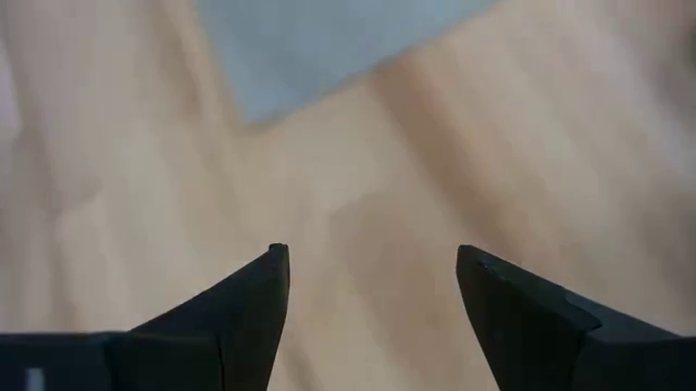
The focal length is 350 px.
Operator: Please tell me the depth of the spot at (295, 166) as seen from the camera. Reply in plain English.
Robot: Somewhere near 9.0in.
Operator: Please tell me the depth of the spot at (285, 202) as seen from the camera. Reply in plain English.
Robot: Somewhere near 8.8in.
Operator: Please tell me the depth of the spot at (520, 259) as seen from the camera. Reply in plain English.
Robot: Somewhere near 7.7in.
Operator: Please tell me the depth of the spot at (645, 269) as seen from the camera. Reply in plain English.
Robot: Somewhere near 7.3in.
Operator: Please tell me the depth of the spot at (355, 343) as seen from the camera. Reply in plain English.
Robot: Somewhere near 7.9in.
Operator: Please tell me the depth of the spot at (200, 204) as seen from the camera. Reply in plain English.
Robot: Somewhere near 9.2in.
